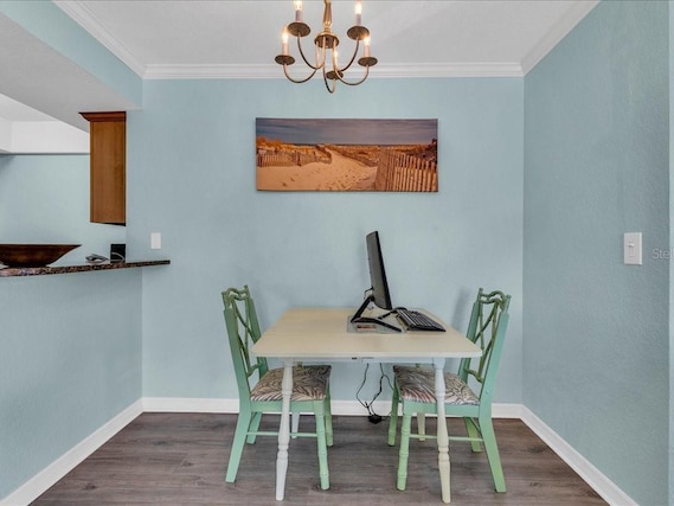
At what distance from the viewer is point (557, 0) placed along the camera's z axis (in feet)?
5.99

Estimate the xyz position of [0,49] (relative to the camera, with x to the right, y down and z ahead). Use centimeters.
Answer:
(-159, -97, 175)

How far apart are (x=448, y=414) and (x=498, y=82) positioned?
2.05 meters

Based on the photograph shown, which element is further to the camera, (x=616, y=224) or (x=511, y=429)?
(x=511, y=429)

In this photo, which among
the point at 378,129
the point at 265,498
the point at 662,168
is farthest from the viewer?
the point at 378,129

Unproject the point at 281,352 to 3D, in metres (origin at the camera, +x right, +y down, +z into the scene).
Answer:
(-0.21, 0.38, 1.41)

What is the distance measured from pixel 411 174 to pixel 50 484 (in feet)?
8.10

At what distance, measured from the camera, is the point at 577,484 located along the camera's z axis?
1.74 meters

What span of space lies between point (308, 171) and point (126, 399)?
5.98 ft

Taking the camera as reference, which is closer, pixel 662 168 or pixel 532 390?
pixel 662 168

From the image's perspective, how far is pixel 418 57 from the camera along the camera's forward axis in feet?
7.63

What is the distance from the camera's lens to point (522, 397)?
2.42 meters

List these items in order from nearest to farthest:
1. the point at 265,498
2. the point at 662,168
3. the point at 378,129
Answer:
the point at 662,168 < the point at 265,498 < the point at 378,129

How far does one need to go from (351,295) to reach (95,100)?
6.69 ft

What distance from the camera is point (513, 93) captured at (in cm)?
244

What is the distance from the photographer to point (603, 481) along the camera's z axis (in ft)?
5.44

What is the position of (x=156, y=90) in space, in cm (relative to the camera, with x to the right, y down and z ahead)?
(-119, -108, 246)

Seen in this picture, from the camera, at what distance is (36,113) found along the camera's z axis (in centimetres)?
331

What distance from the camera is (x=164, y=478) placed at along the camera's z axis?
1751mm

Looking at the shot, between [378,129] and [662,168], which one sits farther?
[378,129]

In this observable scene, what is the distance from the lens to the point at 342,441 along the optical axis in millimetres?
2081

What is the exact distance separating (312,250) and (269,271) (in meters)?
0.31

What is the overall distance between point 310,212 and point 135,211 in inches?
45.9
